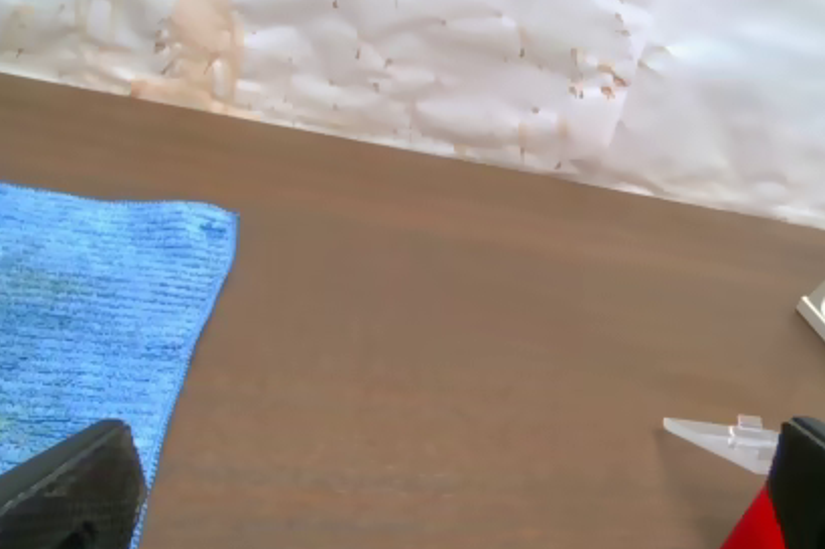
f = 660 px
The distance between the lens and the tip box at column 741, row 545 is 0.29 meters.
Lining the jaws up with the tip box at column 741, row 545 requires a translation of 0.13 meters to the right and 0.19 meters down.
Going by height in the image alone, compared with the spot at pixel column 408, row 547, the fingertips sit higher.
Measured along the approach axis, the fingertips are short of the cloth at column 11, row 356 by 0.16 meters.
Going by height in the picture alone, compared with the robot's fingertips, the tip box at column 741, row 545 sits lower.
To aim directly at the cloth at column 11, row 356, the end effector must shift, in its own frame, down.
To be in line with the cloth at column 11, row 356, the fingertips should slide 0.21 meters to the left.
